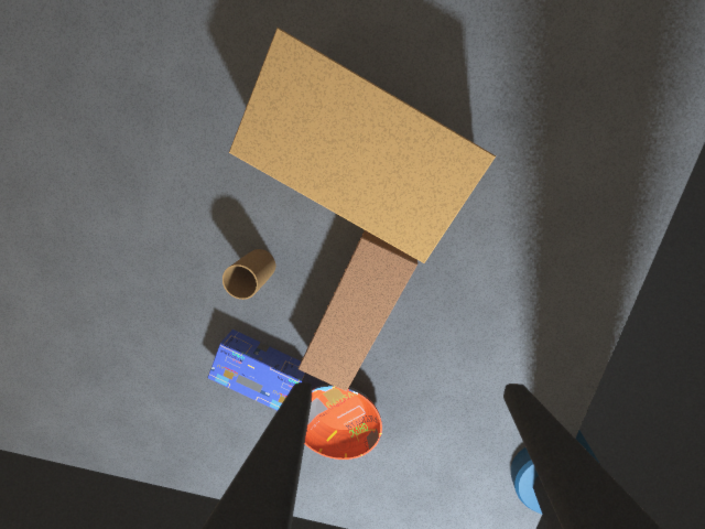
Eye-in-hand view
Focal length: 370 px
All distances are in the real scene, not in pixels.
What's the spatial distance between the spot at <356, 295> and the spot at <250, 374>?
14.6 cm

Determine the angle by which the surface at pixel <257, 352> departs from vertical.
0 degrees

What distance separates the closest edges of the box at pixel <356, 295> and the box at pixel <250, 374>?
1.9 cm

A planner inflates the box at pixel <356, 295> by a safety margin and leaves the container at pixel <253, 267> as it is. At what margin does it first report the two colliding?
6.1 cm

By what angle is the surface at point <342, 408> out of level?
0 degrees

